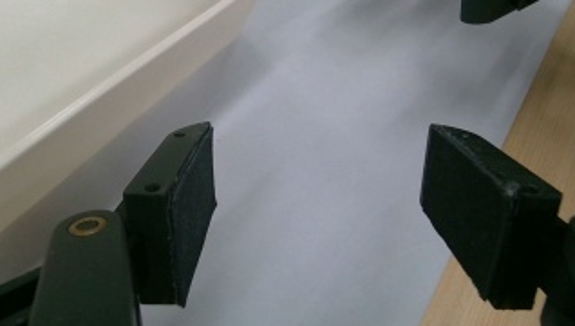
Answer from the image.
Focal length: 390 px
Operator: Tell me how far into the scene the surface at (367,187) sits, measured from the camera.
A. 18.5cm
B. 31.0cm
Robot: A.
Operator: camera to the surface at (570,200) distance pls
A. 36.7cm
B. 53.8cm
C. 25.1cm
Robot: C.
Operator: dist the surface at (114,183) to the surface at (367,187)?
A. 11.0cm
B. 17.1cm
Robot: A.
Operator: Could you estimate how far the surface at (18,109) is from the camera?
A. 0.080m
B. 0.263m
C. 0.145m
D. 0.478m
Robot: C.
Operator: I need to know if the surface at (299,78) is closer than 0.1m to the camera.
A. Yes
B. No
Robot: B.
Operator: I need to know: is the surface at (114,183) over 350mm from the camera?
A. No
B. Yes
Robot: A.
